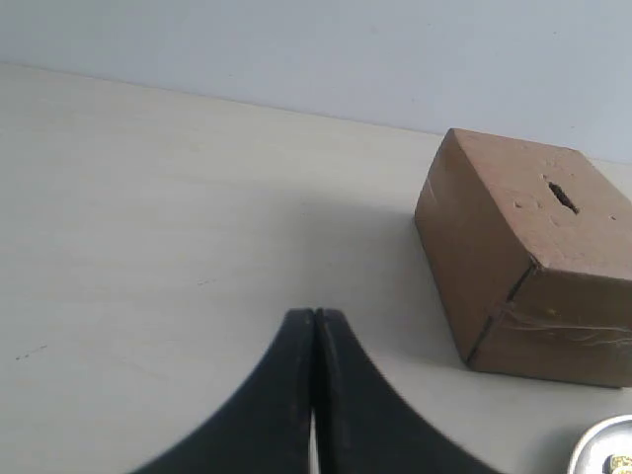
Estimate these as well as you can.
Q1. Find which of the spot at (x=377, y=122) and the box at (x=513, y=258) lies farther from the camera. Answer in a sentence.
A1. Measured from the camera, the farther of the spot at (x=377, y=122) and the box at (x=513, y=258) is the spot at (x=377, y=122).

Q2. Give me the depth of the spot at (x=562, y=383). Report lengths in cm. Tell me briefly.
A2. The spot at (x=562, y=383) is at a depth of 36.3cm.

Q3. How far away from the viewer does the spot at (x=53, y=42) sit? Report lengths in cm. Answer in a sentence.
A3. Relative to the camera, the spot at (x=53, y=42) sits at a depth of 60.5cm.

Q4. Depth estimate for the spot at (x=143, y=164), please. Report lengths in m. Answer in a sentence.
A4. From where the picture was taken, the spot at (x=143, y=164) is about 0.488m away.

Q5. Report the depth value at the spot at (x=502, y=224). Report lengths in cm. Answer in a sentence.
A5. The camera sees the spot at (x=502, y=224) at a depth of 33.4cm.

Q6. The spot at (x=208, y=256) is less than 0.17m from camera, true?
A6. No.

